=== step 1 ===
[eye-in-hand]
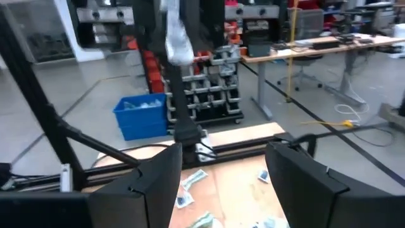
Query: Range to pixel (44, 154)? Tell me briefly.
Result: It's 2.30 meters away.
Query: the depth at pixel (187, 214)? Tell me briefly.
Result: It's 0.54 meters away.
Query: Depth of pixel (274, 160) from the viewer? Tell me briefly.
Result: Close to 0.09 meters.
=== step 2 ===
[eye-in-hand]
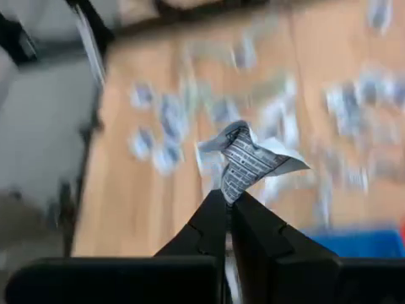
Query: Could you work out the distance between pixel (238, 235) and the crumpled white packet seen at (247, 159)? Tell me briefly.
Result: That's roughly 0.03 meters.
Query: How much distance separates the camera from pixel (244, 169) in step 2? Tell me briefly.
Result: It's roughly 0.10 meters from the lens.
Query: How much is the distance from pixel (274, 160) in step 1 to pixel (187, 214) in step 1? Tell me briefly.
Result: roughly 0.51 meters
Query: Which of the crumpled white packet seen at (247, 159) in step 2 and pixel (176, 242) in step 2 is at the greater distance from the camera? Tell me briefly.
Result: The crumpled white packet seen at (247, 159) in step 2 is deeper.
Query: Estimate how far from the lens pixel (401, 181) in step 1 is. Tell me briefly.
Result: 1.57 meters from the camera.
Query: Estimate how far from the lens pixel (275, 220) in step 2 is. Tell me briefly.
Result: Close to 0.08 meters.
